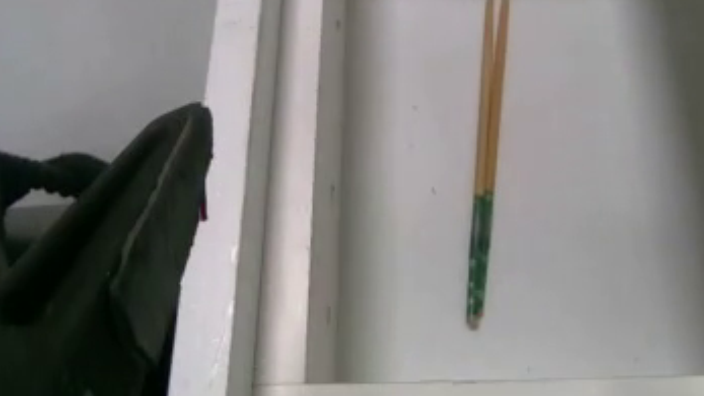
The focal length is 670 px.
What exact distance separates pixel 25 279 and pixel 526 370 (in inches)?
11.94

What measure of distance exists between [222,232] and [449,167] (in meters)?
0.198

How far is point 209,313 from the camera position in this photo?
21.9 centimetres

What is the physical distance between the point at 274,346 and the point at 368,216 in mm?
152

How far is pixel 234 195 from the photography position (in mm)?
232

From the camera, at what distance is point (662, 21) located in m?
0.413

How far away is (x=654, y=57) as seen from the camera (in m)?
0.403

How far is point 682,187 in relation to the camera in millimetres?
366

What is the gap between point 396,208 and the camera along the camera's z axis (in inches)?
15.37

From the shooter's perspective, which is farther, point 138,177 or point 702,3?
point 702,3

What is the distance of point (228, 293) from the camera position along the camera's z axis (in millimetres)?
221

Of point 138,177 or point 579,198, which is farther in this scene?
point 579,198

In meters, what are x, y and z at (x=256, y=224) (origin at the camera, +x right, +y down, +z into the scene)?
(-0.034, 0.009, 0.247)

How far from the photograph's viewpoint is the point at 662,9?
41.6 cm

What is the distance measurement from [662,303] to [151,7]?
2.522 feet

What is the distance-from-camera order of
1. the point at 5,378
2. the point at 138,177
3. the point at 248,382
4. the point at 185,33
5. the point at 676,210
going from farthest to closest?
1. the point at 185,33
2. the point at 676,210
3. the point at 248,382
4. the point at 138,177
5. the point at 5,378

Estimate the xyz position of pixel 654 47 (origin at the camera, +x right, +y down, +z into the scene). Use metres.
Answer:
(0.198, -0.098, 0.406)

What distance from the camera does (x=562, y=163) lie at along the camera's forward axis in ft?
1.262

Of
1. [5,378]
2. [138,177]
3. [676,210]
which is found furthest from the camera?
[676,210]

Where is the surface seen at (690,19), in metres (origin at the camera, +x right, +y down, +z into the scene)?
(0.227, -0.119, 0.411)

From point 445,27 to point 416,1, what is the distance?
2.9 centimetres

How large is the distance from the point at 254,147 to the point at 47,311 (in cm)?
16.5

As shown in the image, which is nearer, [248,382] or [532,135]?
[248,382]
